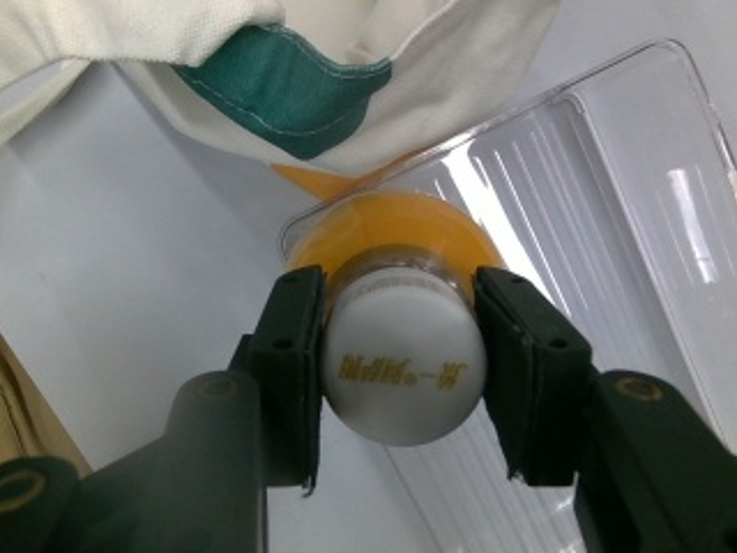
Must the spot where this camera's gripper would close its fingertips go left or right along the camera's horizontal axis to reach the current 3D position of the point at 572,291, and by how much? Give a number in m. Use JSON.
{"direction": "right", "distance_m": 0.099}

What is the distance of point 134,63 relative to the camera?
18.3 centimetres

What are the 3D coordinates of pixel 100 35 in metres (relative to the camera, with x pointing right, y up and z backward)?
(-0.065, 0.059, -0.119)

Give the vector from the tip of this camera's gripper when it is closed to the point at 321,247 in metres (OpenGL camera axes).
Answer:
(-0.018, 0.014, -0.013)

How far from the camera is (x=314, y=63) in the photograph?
0.399ft

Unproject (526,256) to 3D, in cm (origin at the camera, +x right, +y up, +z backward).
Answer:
(8.0, 1.0, -25.8)

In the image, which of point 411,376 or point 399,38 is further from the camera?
point 399,38

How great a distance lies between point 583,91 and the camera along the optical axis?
9.68 inches

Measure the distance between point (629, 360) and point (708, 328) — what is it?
0.144 feet

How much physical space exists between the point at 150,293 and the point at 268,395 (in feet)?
0.677

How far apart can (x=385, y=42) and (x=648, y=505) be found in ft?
0.558

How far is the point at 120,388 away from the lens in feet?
0.869

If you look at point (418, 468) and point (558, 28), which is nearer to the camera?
point (558, 28)

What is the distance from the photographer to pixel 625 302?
26.3cm

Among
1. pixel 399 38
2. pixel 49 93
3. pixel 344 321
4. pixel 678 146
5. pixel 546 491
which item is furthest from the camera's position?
pixel 546 491

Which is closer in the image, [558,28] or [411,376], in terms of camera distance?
[411,376]

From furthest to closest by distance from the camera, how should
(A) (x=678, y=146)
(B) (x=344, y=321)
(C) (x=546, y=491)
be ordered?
(C) (x=546, y=491), (A) (x=678, y=146), (B) (x=344, y=321)

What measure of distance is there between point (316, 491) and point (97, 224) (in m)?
0.184

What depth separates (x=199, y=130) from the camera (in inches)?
7.34

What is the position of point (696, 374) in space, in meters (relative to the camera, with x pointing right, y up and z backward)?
(0.175, -0.052, -0.271)

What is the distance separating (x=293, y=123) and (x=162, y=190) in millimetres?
142

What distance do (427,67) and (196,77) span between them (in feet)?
0.213

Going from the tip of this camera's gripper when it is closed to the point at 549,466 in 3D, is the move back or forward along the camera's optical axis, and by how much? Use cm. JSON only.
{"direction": "back", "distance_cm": 3.3}

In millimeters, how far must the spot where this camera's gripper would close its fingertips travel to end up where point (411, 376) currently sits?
28

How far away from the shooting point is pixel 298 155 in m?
0.156

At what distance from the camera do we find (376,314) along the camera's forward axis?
84 mm

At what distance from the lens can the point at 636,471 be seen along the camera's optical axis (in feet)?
0.188
